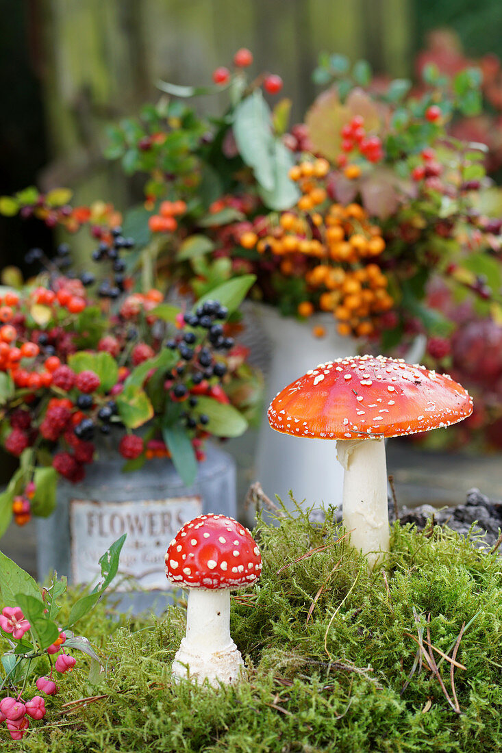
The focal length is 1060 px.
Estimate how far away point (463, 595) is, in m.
0.59
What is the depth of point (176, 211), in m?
0.90
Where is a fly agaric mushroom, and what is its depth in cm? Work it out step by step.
Position in the image: (366, 426)
Edges: (352, 543), (381, 355)
Size in pixels = sqrt((381 - 352)**2 + (543 - 355)**2) = 190 px
Physical size ~ 10.8 cm
Distance from the camera = focal length * physical size / size in pixels = 1060 * 10.8 / 190 = 60.3 cm
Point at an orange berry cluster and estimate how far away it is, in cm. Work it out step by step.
Position in the image: (330, 254)
Edges: (290, 172), (372, 332)
Size in pixels = sqrt((372 - 290)**2 + (332 - 172)**2) = 180 px
Physical size ~ 14.5 cm
Distance from the camera = focal length * physical size / size in pixels = 1060 * 14.5 / 180 = 85.4 cm
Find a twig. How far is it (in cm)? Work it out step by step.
Position in the image: (453, 669)
Edges: (457, 712), (463, 621)
Size in pixels = sqrt((463 - 457)**2 + (712 - 621)**2) = 91 px
Physical size ~ 4.9 cm
Distance from the camera = focal length * physical size / size in pixels = 1060 * 4.9 / 91 = 57.1 cm
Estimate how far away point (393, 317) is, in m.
0.92
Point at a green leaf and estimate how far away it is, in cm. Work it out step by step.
Position in the image: (255, 137)
Edges: (248, 96), (267, 189)
Size in pixels = sqrt((267 - 248)**2 + (189 - 96)**2) = 95 px
Physical size ~ 7.8 cm
Distance from the camera = focal length * physical size / size in pixels = 1060 * 7.8 / 95 = 87.0 cm
